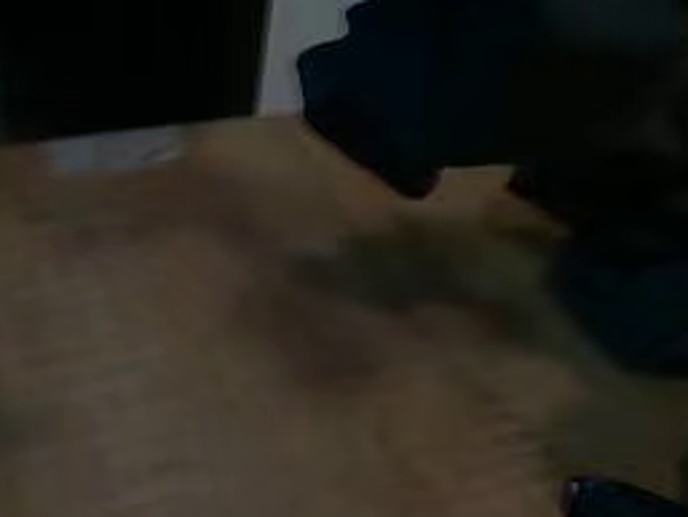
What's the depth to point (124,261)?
Approx. 0.37 meters.
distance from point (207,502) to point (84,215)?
Approx. 0.13 meters.
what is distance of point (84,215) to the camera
Approx. 0.39 meters.
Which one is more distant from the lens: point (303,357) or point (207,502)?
Point (303,357).
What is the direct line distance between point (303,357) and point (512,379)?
Approx. 0.06 meters.
